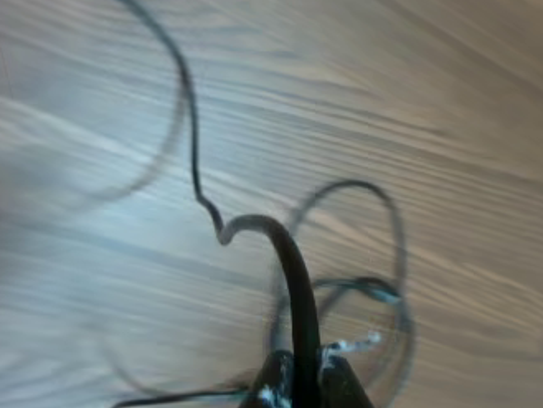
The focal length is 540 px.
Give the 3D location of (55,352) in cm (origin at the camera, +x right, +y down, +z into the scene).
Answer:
(-15.0, 10.4, 39.0)

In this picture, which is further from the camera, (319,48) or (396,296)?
(396,296)

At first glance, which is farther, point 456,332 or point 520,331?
point 520,331

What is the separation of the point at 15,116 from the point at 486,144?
0.440 meters

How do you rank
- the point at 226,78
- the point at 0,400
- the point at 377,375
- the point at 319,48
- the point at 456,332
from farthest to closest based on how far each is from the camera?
1. the point at 456,332
2. the point at 377,375
3. the point at 319,48
4. the point at 226,78
5. the point at 0,400

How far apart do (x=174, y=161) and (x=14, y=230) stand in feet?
0.388

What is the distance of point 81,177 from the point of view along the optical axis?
390 millimetres

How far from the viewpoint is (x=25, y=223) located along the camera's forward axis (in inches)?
14.87

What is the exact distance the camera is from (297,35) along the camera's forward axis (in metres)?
0.455

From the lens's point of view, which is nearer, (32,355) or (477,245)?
(32,355)

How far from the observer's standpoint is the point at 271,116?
17.67 inches

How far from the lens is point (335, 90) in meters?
0.473

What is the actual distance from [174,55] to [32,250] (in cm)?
17.2

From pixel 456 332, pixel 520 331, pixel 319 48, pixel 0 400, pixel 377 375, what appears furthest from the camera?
pixel 520 331

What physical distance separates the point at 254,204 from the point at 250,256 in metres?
0.044

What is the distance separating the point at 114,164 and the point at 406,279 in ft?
0.958

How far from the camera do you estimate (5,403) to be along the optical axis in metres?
0.379

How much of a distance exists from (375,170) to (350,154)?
0.031 meters

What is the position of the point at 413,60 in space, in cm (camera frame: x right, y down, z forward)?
(13.8, -13.9, 50.8)

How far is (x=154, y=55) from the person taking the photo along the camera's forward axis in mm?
405

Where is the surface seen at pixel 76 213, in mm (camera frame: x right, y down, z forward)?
(-136, 7, 390)

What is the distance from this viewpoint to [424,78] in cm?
51.5

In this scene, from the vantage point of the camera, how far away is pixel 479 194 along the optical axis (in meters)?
0.554
